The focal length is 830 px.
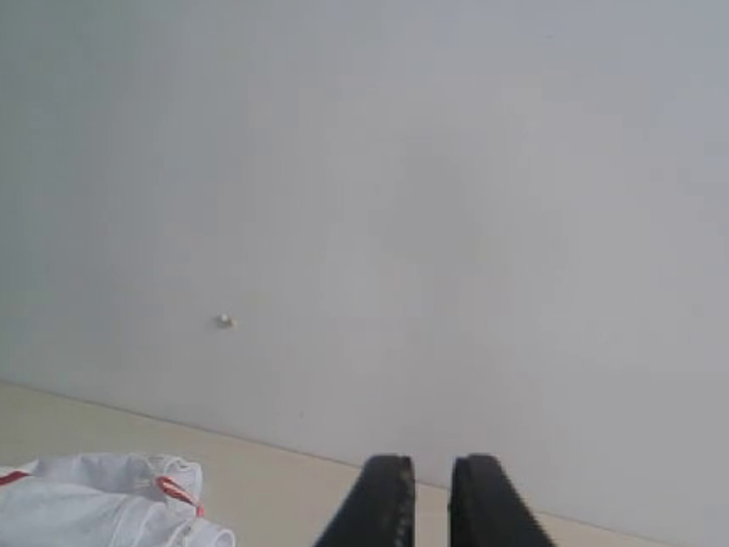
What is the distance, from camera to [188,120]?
786mm

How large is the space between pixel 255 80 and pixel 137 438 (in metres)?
0.375

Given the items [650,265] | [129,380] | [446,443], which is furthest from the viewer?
[129,380]

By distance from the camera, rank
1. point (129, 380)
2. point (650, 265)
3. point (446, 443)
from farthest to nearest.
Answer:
point (129, 380)
point (446, 443)
point (650, 265)

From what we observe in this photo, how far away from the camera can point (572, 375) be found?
69.8cm

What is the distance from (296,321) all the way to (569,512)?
0.307 metres

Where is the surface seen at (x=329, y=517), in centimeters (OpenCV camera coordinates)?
(-3.0, 21.3, 73.0)

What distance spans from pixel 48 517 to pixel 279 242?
296 mm

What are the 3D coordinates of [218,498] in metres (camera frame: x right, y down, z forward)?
(-0.129, 0.200, 0.752)

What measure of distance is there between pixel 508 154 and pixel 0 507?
1.602 feet

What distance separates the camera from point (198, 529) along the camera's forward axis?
65.2 cm

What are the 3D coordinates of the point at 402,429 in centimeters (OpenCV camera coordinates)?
(3.6, 14.7, 78.1)

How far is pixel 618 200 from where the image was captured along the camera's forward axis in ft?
2.115

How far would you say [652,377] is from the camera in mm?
671

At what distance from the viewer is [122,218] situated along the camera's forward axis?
0.848 m

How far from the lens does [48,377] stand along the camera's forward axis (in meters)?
0.946

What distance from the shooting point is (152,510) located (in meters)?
0.675

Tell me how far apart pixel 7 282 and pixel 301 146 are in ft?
1.291

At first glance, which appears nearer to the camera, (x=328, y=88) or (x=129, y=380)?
(x=328, y=88)

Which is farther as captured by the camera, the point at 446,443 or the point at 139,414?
the point at 139,414

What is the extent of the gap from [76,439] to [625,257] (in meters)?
0.557

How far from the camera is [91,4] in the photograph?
31.21 inches

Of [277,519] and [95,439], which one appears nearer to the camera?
[277,519]
